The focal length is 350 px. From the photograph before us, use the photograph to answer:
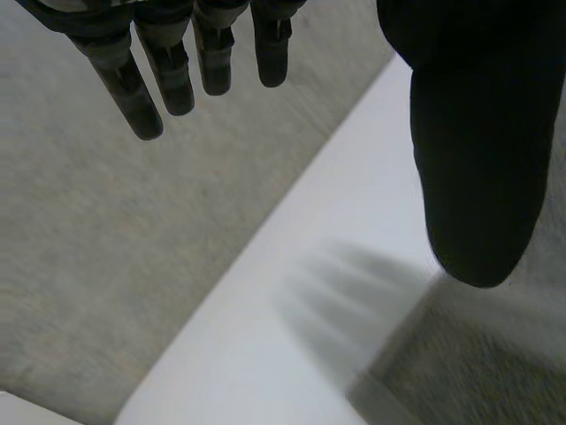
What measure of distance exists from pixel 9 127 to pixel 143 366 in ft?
1.211

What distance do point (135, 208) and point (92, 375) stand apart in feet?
0.815

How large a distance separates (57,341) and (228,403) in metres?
0.302

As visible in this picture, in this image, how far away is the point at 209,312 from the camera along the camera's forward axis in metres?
0.491

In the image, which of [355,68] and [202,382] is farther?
[355,68]

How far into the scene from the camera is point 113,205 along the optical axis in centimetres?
47.5

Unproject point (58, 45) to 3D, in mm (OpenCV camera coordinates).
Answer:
(-282, -213, 431)

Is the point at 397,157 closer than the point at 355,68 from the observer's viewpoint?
Yes

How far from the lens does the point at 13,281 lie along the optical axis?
1.457ft

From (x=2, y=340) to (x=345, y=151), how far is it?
1.722 ft

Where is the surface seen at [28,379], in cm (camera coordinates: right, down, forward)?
(-34.3, 22.0, 46.3)

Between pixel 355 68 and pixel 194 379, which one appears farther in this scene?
pixel 355 68

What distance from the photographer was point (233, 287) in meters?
0.482

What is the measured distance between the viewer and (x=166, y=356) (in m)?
0.504

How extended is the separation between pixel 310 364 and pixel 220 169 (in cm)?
33.3

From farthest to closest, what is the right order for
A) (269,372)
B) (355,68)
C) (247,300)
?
1. (355,68)
2. (247,300)
3. (269,372)

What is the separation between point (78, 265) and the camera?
0.469 meters

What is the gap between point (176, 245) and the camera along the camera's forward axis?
0.512 meters

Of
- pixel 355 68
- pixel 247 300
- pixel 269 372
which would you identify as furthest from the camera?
pixel 355 68

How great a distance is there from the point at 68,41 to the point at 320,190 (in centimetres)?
37.6

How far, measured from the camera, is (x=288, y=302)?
0.354 metres

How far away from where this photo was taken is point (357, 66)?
0.583m

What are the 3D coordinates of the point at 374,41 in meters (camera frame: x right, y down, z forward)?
(0.155, -0.298, 0.589)
